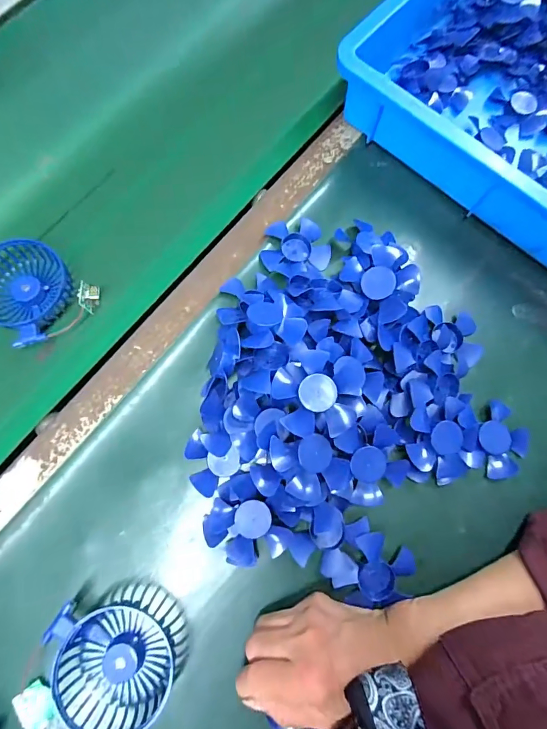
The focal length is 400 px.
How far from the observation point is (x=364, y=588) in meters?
0.338

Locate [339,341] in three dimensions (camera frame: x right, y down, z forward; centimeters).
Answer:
(6.2, -2.2, 37.2)

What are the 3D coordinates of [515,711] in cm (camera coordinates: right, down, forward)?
(12.8, 18.4, 20.9)

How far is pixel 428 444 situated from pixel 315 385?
0.404 ft

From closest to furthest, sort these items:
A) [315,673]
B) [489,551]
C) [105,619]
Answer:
[315,673] < [105,619] < [489,551]

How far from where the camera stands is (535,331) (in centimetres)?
42.2

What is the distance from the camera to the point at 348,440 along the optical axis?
0.348 metres

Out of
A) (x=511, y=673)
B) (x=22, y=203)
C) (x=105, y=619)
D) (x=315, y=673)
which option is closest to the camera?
(x=511, y=673)

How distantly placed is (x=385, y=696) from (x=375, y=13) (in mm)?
584

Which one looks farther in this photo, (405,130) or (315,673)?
(405,130)

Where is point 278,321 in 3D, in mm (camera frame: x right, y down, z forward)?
(4, -37, 339)

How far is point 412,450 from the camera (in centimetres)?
35.5

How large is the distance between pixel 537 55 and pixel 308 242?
0.389 metres

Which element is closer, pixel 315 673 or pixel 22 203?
pixel 315 673

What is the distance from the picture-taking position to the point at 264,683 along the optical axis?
0.279 metres

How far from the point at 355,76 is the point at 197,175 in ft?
0.692

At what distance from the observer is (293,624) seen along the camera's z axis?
0.299m

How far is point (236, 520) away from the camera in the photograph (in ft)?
1.102

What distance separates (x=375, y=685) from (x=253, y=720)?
12.7cm

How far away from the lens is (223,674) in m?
0.324

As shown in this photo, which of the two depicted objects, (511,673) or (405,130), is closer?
(511,673)

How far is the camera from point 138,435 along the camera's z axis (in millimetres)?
371

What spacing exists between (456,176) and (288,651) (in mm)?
460
